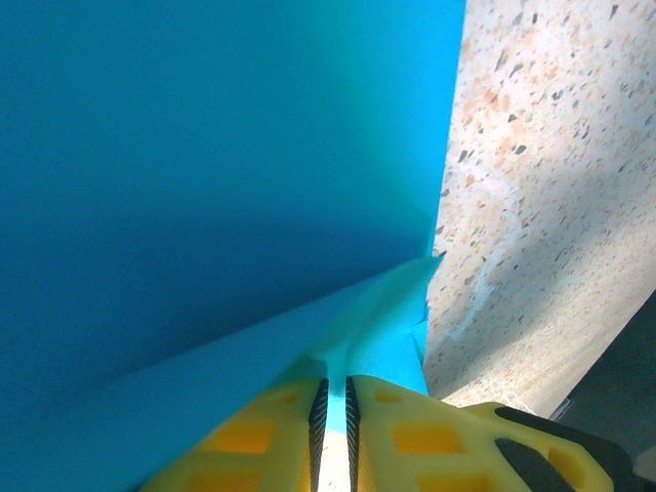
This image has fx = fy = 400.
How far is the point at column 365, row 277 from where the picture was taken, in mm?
79 millimeters.
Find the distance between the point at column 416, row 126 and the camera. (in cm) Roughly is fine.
The depth is 6 centimeters.
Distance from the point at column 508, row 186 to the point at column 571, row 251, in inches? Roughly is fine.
Close to 3 inches.
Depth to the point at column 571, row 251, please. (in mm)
Somewhere near 159 millimeters.
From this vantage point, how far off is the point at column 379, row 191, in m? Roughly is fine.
It's roughly 0.07 meters from the lens.
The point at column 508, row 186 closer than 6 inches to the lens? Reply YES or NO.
YES.
